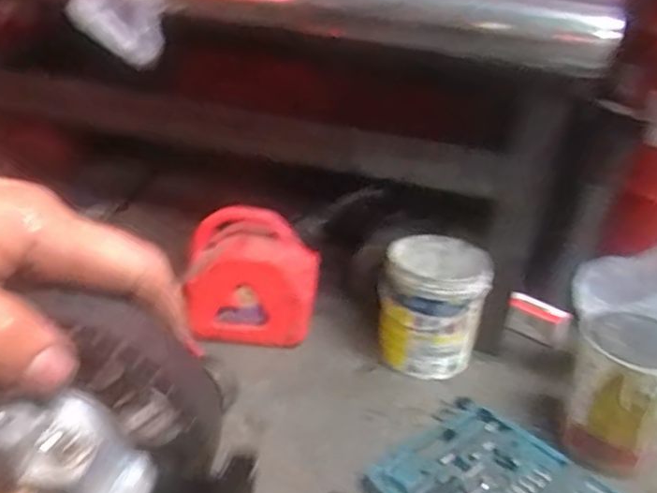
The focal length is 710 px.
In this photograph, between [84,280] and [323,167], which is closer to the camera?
[84,280]

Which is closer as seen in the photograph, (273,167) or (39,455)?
(39,455)

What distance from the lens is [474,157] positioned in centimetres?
129.4

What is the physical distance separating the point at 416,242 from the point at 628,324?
399 mm

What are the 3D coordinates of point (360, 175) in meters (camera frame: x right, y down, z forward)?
(0.058, -0.127, 1.289)

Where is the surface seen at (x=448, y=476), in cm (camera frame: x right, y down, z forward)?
(17.6, 33.6, 103.2)

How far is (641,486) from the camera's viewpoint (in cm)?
109.7

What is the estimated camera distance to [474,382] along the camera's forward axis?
134.2cm

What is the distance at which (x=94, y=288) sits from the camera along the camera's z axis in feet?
0.812

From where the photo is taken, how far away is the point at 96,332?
0.238m

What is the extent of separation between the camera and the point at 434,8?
1.118m

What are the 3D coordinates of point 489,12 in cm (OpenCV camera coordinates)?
(25.2, -36.6, 113.3)

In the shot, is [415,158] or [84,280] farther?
[415,158]

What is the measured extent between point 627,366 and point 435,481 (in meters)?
0.326

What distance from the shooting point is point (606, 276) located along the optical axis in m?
1.297

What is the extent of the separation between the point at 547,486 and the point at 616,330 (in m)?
0.274

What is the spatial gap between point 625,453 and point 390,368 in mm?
425

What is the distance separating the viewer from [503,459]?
42.21 inches

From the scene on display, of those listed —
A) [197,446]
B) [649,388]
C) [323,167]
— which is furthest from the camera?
[323,167]

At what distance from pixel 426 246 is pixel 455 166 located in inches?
6.31

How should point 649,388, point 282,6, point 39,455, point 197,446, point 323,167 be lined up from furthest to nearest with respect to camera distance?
point 323,167 → point 282,6 → point 649,388 → point 197,446 → point 39,455

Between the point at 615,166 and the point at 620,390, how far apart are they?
0.490 meters

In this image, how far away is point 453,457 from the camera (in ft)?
3.487
